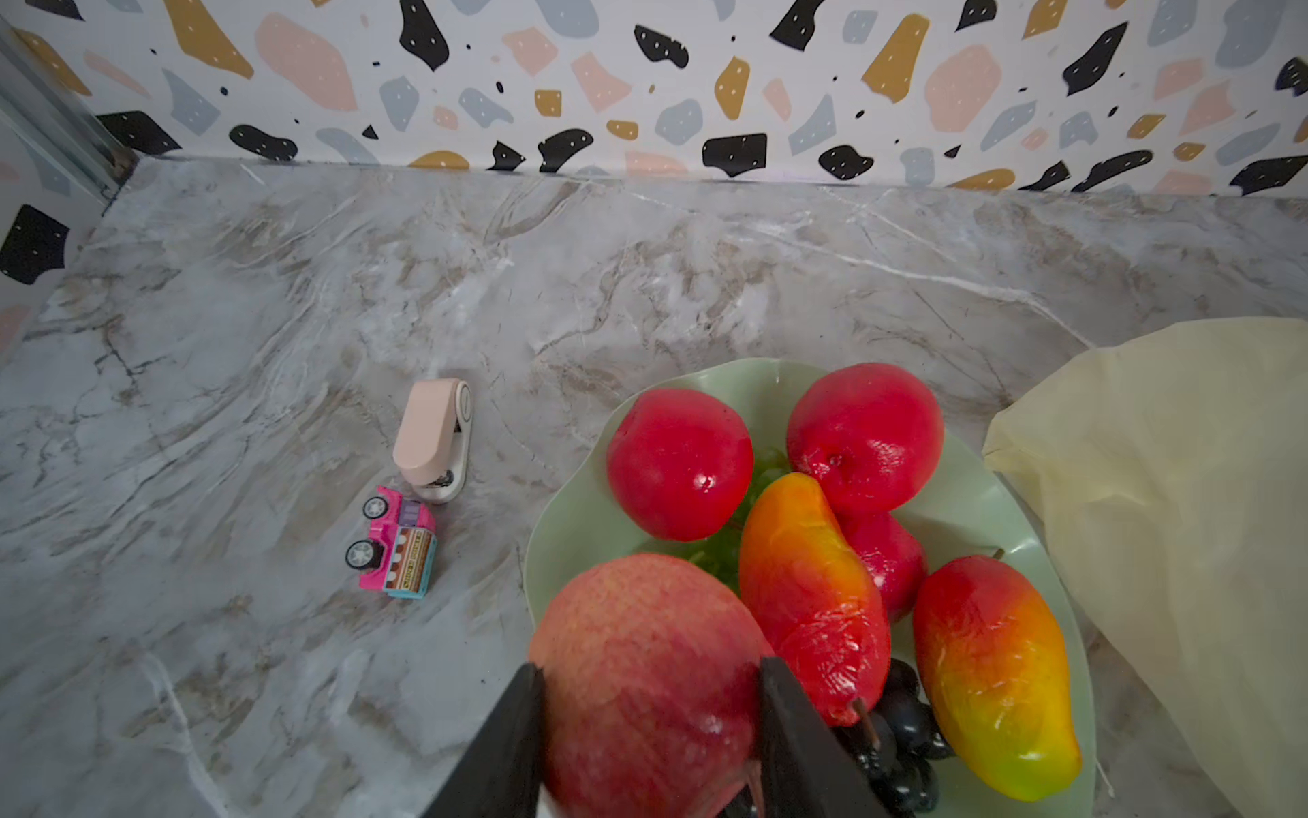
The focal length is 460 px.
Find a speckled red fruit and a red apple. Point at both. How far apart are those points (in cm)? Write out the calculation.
Speckled red fruit: at (678, 450), depth ≈ 17.1 cm
Red apple: at (647, 649), depth ≈ 8.9 cm
Difference across the image ≈ 3.4 cm
Depth difference = 17.1 - 8.9 = 8.2 cm
Total distance = √(difference across the image² + depth difference²) = √(3.4² + 8.2²) = 8.9 cm
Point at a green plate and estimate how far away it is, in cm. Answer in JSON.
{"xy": [964, 518], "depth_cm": 21.5}
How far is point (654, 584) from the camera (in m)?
0.098
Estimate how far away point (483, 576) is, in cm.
24.5
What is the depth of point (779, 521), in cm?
17.1
